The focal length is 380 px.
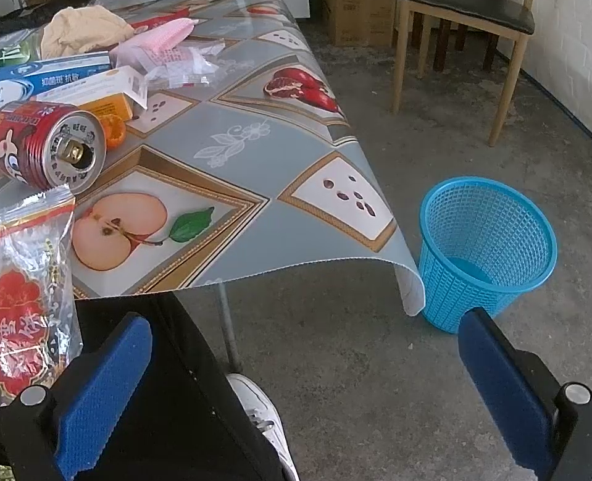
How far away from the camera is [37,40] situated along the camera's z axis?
357mm

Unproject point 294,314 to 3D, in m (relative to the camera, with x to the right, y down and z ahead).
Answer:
(-0.003, 0.141, 0.714)

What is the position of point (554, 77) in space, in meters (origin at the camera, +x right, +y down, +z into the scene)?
(1.113, -0.676, 1.241)

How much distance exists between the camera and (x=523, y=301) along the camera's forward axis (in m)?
0.70

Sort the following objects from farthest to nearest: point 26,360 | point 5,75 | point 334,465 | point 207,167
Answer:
1. point 334,465
2. point 5,75
3. point 207,167
4. point 26,360

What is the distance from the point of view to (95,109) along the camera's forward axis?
0.912 ft

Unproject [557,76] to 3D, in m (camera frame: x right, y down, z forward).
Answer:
(1.115, -0.673, 1.225)

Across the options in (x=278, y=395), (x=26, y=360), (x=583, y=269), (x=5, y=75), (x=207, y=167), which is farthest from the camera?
(x=583, y=269)

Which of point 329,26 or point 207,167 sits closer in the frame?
point 207,167

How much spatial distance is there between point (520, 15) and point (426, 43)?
1.547 feet

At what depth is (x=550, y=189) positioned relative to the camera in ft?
3.02

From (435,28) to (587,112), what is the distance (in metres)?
0.73

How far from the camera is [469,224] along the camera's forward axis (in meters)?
0.69

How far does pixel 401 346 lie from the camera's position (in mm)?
662

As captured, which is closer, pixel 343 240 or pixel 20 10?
pixel 343 240

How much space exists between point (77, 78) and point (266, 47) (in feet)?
0.70

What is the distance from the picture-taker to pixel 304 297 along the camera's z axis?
2.426 feet

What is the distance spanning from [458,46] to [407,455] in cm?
174.0

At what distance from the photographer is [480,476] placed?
0.49m

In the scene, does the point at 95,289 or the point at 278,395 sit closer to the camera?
the point at 95,289

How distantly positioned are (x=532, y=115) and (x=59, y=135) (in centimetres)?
150.0

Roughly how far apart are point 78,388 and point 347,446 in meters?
0.58

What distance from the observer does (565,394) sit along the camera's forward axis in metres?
0.06
